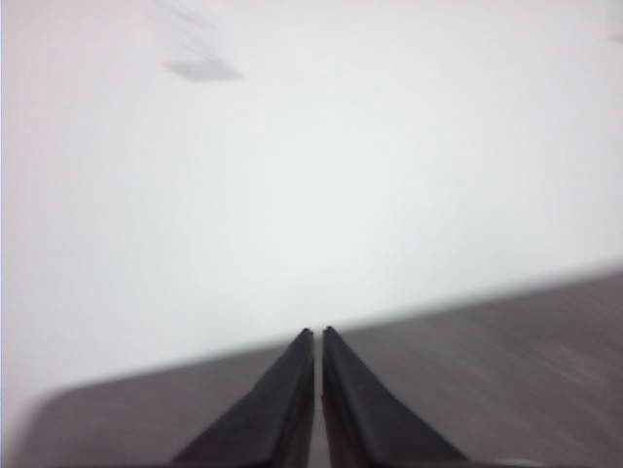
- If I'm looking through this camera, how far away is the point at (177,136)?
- ~65.1 centimetres.
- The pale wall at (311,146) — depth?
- ~71.4 centimetres.
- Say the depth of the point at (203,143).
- ~66.4 centimetres.
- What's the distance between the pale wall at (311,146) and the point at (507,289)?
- ~52.3 centimetres.
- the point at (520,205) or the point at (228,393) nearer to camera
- The point at (228,393).
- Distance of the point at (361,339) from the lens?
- ~80.3 centimetres.
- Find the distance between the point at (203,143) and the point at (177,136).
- ~3.8 centimetres.
